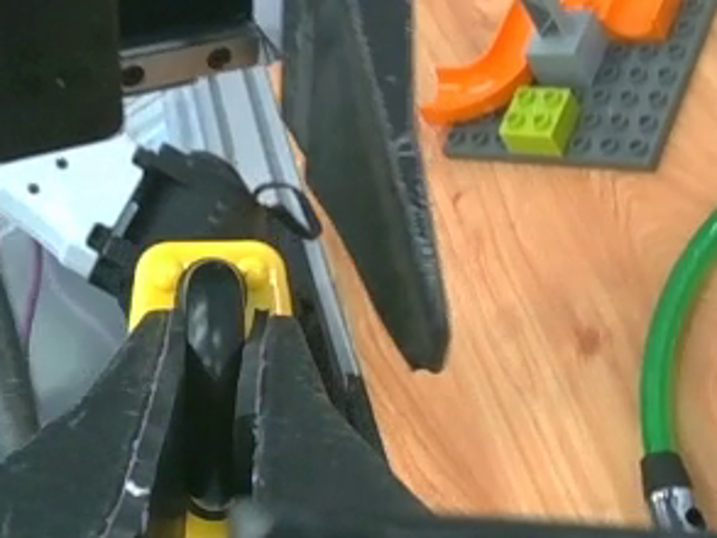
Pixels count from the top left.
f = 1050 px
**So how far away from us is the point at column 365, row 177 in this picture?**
19cm.

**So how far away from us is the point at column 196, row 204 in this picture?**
51cm.

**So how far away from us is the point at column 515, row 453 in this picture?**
51cm.

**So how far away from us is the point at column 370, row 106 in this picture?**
18cm.

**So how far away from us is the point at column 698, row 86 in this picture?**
57cm.

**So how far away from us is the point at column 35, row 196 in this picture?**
49cm.

